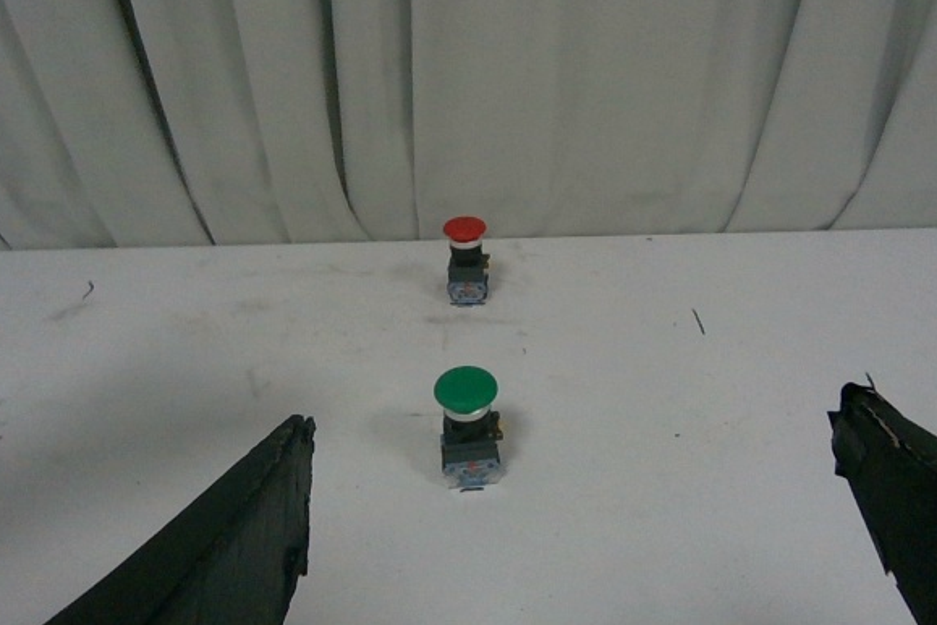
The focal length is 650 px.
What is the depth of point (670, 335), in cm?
55.0
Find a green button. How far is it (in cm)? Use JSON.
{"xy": [466, 387], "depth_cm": 38.4}
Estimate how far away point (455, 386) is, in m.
0.386
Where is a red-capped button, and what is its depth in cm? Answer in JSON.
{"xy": [462, 229], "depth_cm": 56.7}
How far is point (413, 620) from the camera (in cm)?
34.1
